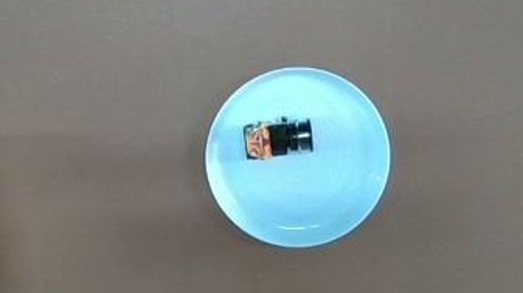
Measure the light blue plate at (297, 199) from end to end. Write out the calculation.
Actual size ≈ 18.5 cm
Opposite edges: (205, 156), (390, 156)
Size in pixels = 390 - 205 = 185 px
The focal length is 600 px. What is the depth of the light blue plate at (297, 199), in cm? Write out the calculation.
Distance = focal length · actual size / size in pixels = 600 · 18.5 / 185 = 60.0 cm
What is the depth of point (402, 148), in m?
0.614
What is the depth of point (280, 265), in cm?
63.4
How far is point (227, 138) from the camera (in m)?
0.616
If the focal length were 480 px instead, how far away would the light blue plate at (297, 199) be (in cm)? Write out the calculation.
Distance = focal length · actual size / size in pixels = 480 · 18.5 / 185 = 48.0 cm
